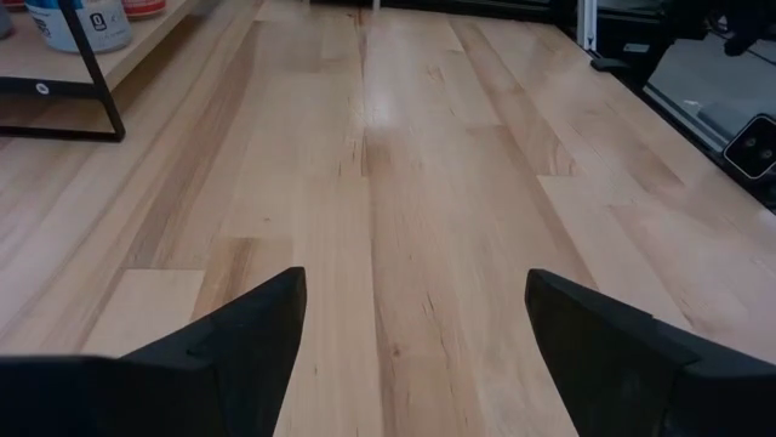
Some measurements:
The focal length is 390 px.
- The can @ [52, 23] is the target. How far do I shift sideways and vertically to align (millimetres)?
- 244 millimetres left and 93 millimetres up
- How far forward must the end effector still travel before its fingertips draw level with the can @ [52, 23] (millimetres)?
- 202 millimetres
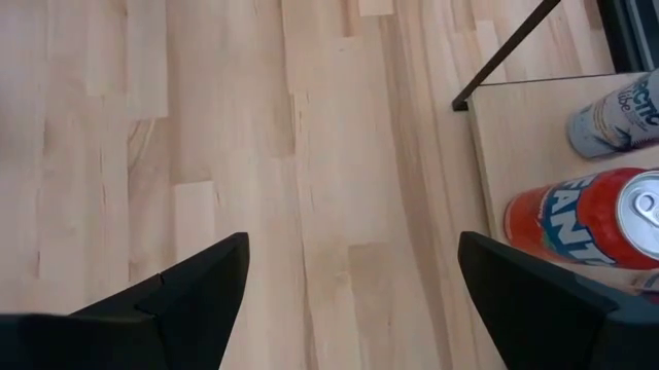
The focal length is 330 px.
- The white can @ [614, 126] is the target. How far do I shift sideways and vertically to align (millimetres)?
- 230 millimetres right and 5 millimetres up
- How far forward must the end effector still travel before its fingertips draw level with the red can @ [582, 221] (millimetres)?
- 97 millimetres
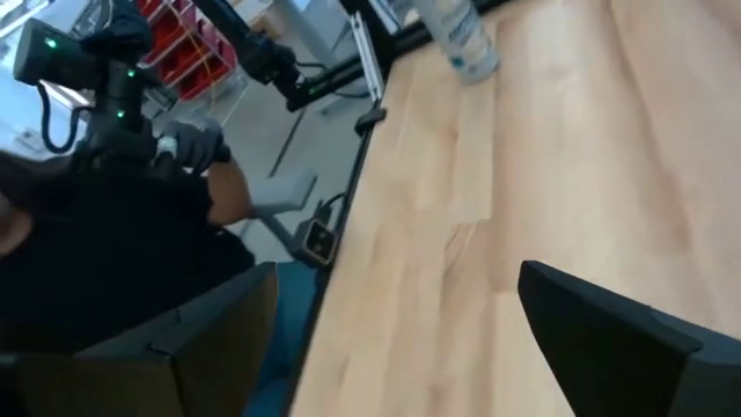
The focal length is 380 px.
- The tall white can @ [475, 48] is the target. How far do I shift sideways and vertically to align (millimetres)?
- 123 millimetres right and 81 millimetres up
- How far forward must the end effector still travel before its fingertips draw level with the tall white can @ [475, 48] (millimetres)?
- 415 millimetres
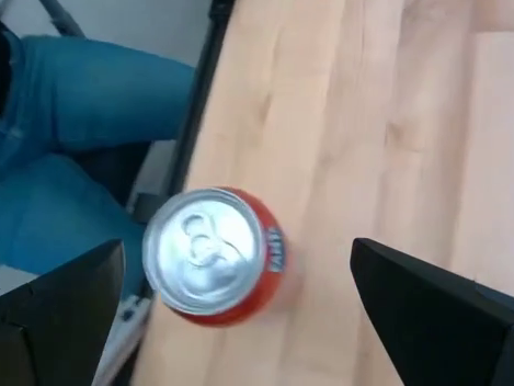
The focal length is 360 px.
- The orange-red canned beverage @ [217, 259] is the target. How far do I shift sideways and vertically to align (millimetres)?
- 7 millimetres left and 22 millimetres down
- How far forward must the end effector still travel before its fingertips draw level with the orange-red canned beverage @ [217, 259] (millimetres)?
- 30 millimetres
